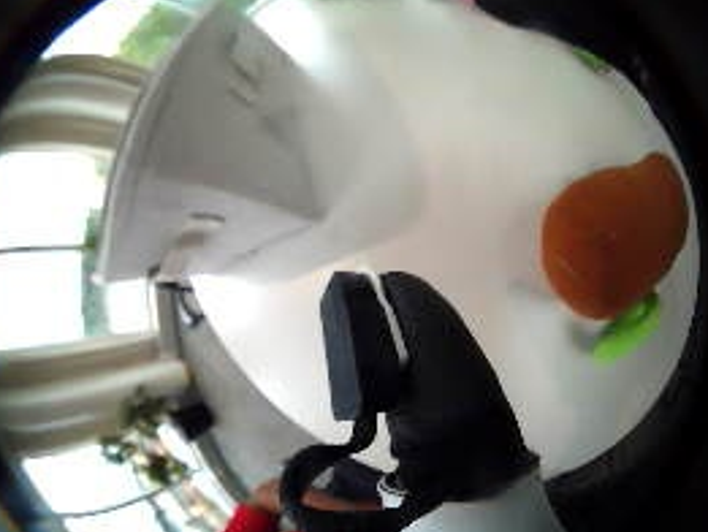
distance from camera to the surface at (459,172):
13.9 cm
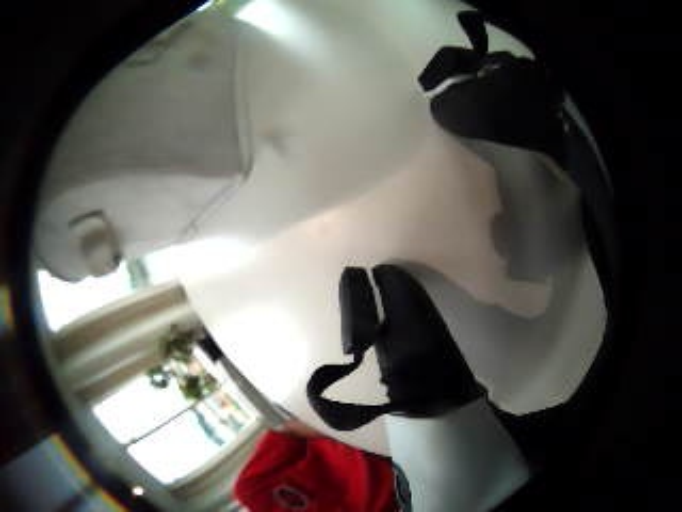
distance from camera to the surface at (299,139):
5.6 cm
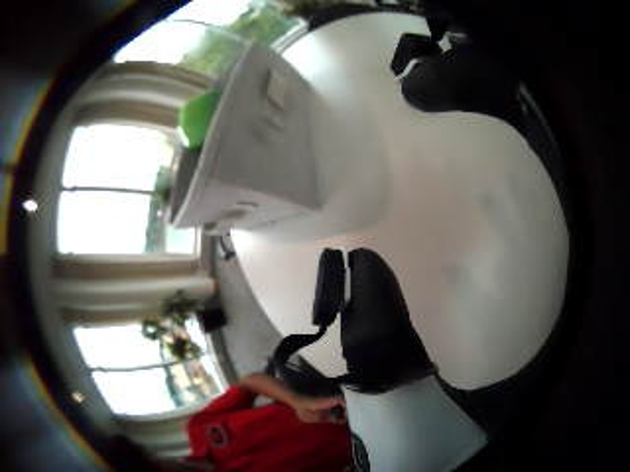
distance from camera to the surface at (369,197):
15.3 cm
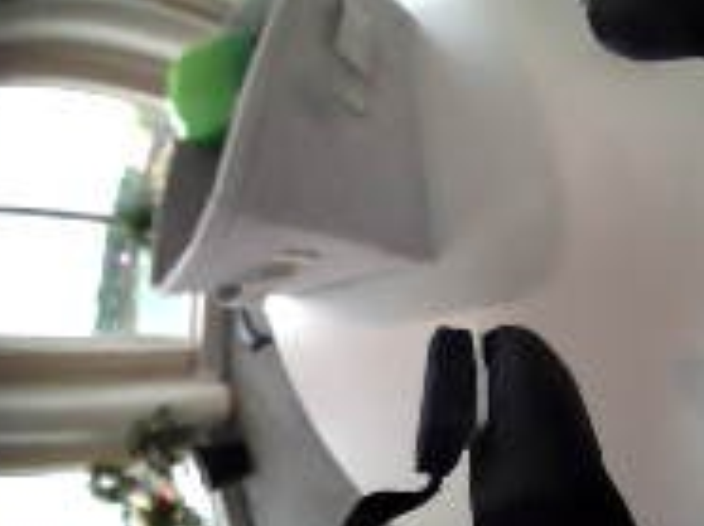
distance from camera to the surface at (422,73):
23.4 cm
